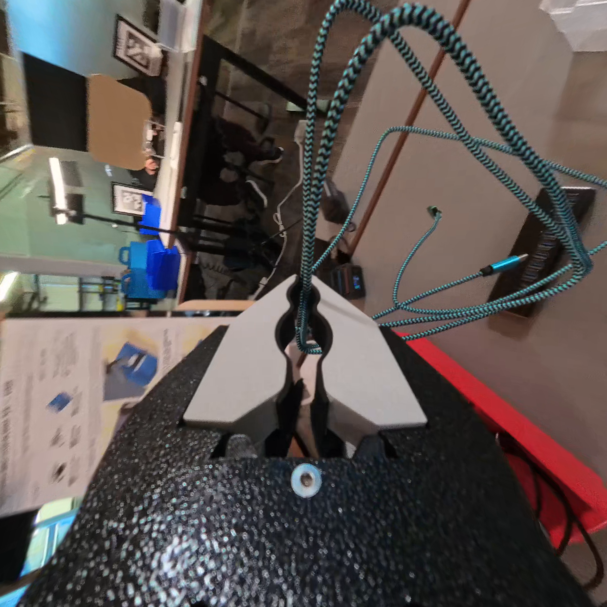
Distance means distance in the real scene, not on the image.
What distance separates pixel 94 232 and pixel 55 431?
12.138ft

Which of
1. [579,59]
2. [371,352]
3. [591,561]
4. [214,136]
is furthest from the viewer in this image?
[214,136]

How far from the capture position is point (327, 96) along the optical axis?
5.779 ft

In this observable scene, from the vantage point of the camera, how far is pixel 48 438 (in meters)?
0.392

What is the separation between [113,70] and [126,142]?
2266mm

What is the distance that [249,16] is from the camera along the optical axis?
2754 mm

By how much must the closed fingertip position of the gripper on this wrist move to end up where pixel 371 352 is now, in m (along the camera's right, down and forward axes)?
(0.022, 0.031, -0.067)

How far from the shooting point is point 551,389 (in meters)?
0.338

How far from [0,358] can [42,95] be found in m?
1.153

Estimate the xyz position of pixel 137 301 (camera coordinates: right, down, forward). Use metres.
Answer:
(-2.154, -0.031, 3.295)

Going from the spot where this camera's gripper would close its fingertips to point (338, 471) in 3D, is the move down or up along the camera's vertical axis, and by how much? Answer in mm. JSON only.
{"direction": "down", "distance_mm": 49}

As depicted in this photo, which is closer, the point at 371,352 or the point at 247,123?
the point at 371,352

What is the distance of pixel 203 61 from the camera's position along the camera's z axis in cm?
123.8

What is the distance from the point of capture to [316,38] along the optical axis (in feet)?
6.091

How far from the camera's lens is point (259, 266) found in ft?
7.695

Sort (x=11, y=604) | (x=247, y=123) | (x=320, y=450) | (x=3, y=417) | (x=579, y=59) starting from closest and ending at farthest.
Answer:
(x=320, y=450) < (x=579, y=59) < (x=3, y=417) < (x=247, y=123) < (x=11, y=604)

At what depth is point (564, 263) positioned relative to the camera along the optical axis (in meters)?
0.330

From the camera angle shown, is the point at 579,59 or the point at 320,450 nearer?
the point at 320,450

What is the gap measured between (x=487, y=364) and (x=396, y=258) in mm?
246

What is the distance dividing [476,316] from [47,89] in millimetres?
1554

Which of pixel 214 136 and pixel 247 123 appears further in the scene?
pixel 247 123

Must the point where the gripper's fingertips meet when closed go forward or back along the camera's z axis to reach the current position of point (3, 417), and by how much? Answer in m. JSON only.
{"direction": "forward", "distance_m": 0.219}

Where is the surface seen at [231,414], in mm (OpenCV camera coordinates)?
(-18, 28, 65)

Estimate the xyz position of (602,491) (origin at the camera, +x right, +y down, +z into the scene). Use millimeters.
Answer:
(317, 199, 270)

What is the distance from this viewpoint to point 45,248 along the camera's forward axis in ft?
9.907

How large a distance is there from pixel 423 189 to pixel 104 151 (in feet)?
4.791

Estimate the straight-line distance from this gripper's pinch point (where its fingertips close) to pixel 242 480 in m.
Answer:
0.115
